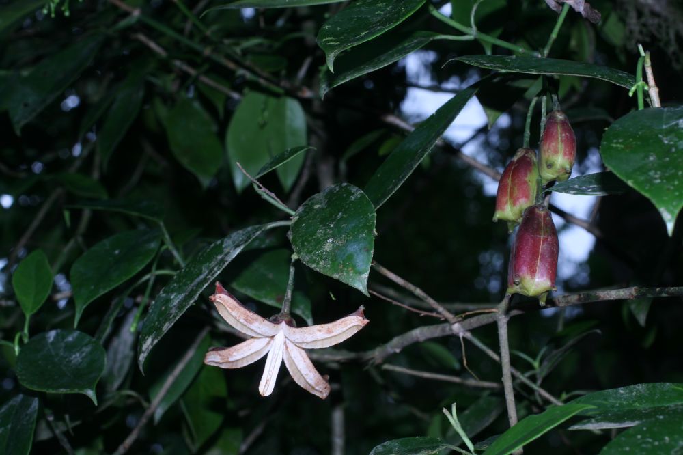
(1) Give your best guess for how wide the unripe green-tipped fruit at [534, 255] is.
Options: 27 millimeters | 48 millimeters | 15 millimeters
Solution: 15 millimeters
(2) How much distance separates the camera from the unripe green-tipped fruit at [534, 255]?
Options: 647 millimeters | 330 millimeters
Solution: 330 millimeters
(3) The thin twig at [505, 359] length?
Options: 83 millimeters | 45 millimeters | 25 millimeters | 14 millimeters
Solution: 45 millimeters
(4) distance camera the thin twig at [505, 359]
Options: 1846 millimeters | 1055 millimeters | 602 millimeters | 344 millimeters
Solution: 344 millimeters
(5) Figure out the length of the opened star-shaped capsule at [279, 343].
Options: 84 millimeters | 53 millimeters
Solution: 53 millimeters
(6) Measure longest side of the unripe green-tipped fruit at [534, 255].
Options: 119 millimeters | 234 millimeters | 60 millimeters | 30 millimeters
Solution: 30 millimeters
